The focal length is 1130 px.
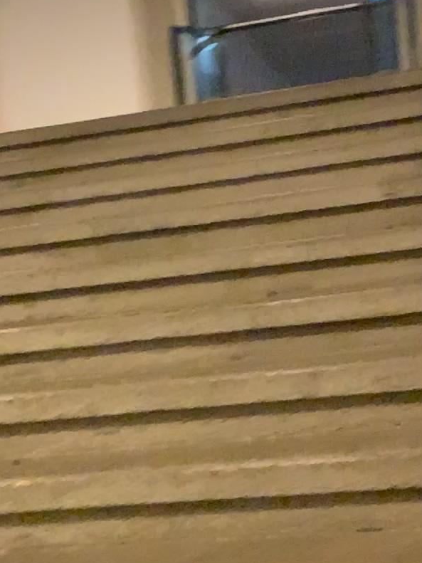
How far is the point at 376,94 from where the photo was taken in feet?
14.2

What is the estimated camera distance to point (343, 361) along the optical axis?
8.94 feet

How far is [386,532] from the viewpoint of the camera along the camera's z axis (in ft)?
7.10

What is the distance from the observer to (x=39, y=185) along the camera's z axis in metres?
4.18

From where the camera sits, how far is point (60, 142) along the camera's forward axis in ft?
15.1

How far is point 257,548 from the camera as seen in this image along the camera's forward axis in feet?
7.05

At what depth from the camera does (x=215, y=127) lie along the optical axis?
174 inches

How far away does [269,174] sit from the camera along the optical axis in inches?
153

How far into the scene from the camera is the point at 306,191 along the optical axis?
367 centimetres
